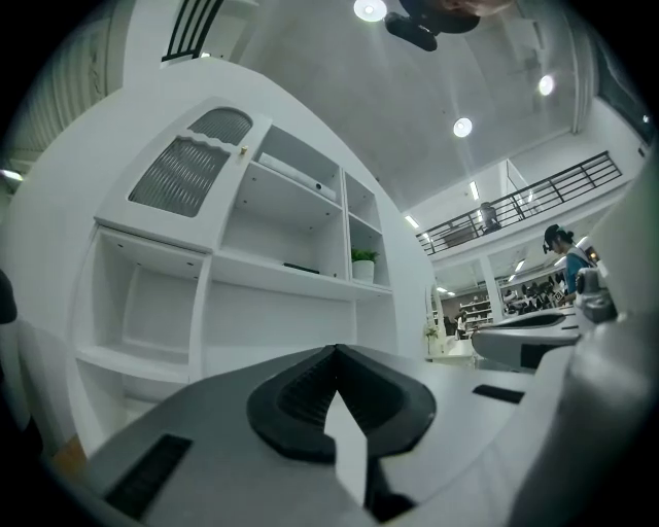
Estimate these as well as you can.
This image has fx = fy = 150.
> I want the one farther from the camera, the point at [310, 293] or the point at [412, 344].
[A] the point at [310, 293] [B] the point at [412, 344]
B
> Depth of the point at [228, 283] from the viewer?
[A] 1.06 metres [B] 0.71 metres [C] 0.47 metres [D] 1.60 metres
C
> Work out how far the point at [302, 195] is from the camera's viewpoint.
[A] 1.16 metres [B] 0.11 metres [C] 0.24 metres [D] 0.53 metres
D
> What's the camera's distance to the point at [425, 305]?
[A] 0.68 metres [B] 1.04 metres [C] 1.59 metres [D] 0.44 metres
C
